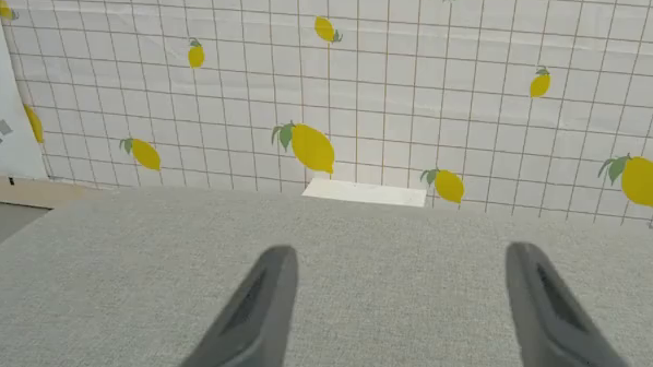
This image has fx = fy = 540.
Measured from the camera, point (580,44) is 32 inches away.
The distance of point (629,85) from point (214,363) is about 36 inches.
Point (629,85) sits 33 inches from the camera.
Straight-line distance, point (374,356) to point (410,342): 1 inch.
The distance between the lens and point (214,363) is 3 inches.
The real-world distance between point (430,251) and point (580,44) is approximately 24 inches.
